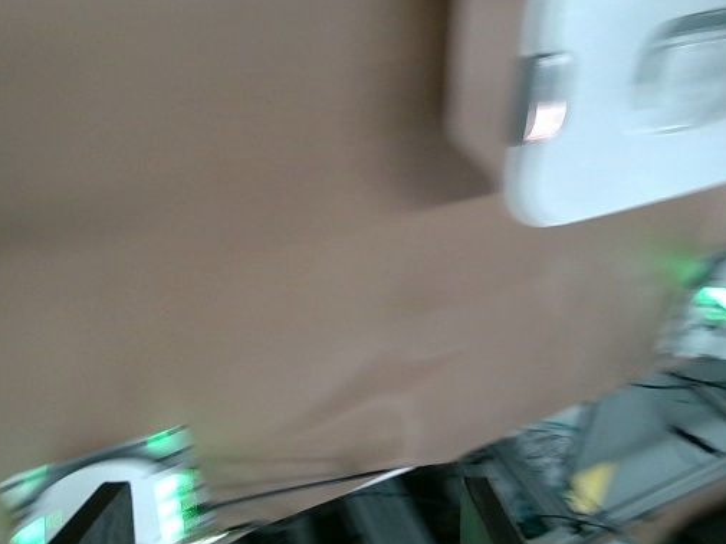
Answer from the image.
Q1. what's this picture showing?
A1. A blurry, tilted view of a plain brownish surface with a white rounded device at the top right, and green-lit hardware and dark cables along the bottom and right.

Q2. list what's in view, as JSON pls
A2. ["brownish surface", "white rounded device", "green-lit hardware", "dark cables", "yellow patch"]

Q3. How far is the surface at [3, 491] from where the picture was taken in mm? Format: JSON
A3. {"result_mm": 588}

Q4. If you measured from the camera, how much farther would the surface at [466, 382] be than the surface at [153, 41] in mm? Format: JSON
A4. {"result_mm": 413}

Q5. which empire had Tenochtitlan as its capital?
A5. The Aztec Empire

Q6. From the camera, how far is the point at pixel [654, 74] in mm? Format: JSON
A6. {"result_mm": 450}

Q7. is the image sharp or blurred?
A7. It's blurred.

